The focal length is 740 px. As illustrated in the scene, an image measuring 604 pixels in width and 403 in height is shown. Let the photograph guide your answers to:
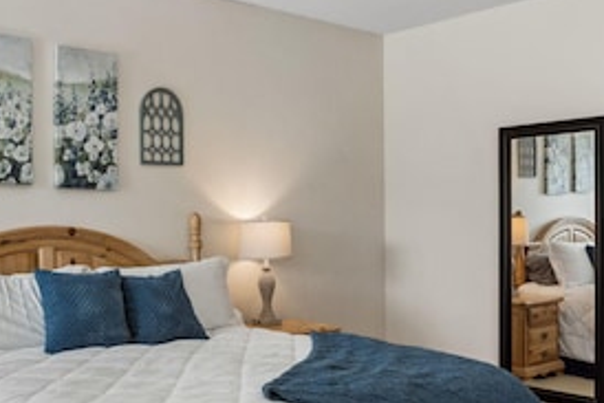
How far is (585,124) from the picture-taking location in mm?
4666

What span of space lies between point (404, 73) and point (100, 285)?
3.22 metres

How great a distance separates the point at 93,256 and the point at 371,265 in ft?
7.82

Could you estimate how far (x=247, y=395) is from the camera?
7.35 ft

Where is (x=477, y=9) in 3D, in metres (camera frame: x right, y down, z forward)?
(1.11, -1.25, 5.15)

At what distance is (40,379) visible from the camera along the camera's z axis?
7.72 feet

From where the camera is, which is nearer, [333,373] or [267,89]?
[333,373]

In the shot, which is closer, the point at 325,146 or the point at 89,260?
the point at 89,260

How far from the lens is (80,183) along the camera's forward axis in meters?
3.81

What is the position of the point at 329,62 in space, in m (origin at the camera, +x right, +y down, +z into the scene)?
(0.16, -0.96, 5.30)

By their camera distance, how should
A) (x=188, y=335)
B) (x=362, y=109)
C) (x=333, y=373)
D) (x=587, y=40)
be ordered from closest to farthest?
(x=333, y=373) < (x=188, y=335) < (x=587, y=40) < (x=362, y=109)

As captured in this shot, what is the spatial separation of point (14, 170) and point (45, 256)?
46cm

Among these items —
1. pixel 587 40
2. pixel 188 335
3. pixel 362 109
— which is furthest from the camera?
pixel 362 109

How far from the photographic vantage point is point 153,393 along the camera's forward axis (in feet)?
7.26

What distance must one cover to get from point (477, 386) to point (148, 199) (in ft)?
7.24

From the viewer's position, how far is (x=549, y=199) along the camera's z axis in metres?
4.87

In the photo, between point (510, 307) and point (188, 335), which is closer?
point (188, 335)

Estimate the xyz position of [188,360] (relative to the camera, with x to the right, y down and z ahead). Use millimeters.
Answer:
(-437, 604, 2786)

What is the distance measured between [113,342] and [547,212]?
2.97 m

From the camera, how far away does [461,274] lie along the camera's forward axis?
5272 millimetres

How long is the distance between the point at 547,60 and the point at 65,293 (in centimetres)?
333

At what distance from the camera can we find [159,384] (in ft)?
7.72

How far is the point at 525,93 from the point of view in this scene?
4972 millimetres
